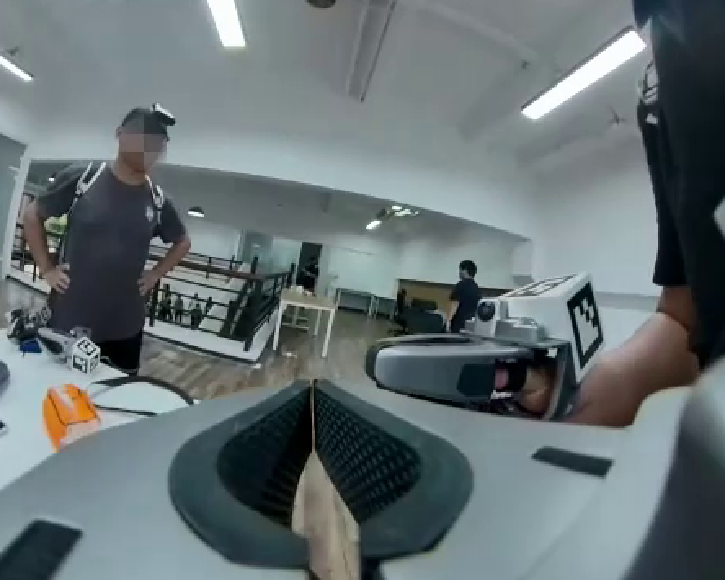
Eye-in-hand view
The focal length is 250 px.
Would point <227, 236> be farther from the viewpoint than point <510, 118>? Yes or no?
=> Yes
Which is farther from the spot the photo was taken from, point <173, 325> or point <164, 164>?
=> Point <173, 325>
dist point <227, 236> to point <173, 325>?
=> 2.66 m
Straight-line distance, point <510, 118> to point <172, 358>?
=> 4.63 m
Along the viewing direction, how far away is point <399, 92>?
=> 2.41 m
